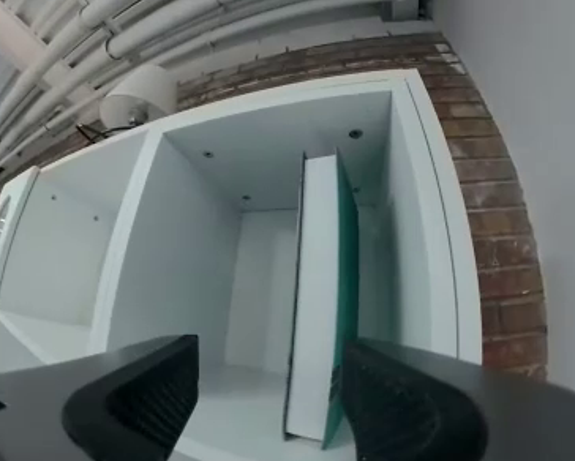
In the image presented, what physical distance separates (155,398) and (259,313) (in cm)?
35.5

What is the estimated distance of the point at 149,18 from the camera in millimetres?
560

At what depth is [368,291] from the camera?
14.33 inches

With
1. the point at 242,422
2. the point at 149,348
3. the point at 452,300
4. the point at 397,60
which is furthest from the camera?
the point at 397,60

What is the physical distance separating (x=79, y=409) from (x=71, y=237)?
0.645 meters

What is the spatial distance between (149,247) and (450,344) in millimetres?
276

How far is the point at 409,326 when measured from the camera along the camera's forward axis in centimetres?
17.3

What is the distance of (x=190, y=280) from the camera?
307mm

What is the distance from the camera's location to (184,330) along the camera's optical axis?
0.287 meters

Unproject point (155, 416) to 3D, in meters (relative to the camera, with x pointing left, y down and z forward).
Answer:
(0.040, 0.059, 0.058)

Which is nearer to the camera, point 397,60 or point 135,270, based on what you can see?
point 135,270

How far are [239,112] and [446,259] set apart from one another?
0.219 meters

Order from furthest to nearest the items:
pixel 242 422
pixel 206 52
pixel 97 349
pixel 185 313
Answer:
pixel 206 52
pixel 185 313
pixel 242 422
pixel 97 349

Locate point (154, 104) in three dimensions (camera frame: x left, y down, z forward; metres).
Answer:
(0.319, -0.306, 0.484)

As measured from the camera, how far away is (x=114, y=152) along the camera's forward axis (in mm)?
305

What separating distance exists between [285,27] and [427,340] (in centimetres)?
107.7

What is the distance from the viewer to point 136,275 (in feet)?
0.713

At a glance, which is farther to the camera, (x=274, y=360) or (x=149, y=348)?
(x=274, y=360)

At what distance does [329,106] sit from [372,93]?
41 millimetres

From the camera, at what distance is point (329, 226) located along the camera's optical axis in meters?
0.190

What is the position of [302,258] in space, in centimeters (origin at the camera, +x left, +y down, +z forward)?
(-1.2, 2.2, 18.7)

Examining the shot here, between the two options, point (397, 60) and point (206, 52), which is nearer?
point (397, 60)

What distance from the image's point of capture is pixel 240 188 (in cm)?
38.0
